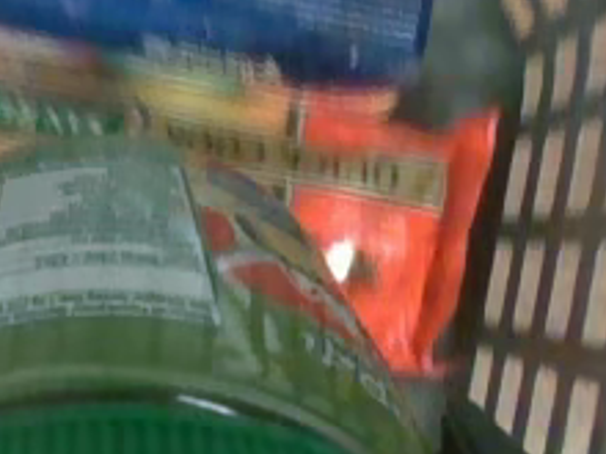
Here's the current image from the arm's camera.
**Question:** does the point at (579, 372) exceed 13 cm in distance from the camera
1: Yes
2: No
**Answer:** 1

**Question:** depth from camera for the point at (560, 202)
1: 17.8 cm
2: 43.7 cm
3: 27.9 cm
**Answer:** 3

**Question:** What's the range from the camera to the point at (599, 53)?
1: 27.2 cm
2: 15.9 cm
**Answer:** 1

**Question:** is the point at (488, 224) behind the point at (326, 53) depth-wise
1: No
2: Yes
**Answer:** 2

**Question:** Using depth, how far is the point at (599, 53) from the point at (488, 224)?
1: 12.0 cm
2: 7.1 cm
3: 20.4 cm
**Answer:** 2

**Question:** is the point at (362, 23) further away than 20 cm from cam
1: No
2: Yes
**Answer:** 2

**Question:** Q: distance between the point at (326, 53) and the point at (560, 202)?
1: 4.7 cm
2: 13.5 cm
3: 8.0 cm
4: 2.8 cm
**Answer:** 3

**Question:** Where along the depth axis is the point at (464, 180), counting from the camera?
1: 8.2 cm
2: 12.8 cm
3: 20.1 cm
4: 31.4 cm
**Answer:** 4

